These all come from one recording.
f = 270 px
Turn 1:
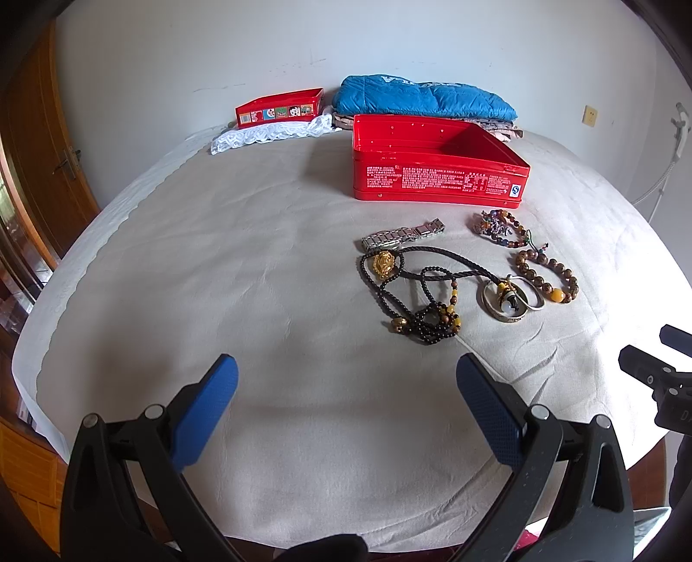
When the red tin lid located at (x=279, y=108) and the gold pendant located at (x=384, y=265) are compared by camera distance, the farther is the red tin lid.
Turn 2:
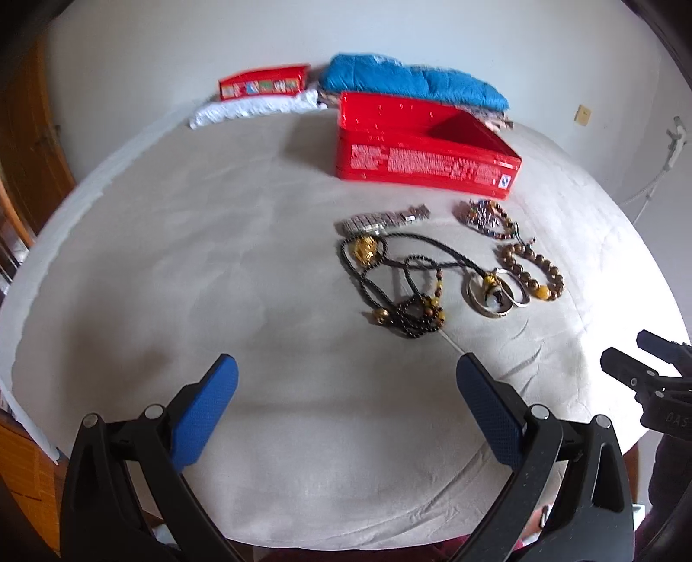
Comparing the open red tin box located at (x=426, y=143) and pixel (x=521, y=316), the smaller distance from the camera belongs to pixel (x=521, y=316).
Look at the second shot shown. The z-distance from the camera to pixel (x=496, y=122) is 20 in.
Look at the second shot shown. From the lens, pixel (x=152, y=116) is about 26 in away.
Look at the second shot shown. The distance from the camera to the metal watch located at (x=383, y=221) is 10 in.
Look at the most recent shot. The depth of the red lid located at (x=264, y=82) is 19 in.
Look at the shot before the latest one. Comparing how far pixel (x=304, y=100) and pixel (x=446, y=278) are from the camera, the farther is pixel (x=304, y=100).
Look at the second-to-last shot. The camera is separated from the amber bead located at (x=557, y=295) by 8 in.
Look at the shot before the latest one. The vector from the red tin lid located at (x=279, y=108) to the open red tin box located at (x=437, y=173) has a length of 20 in.
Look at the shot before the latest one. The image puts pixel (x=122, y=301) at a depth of 9 in.
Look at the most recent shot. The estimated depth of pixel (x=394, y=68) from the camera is 19 in.
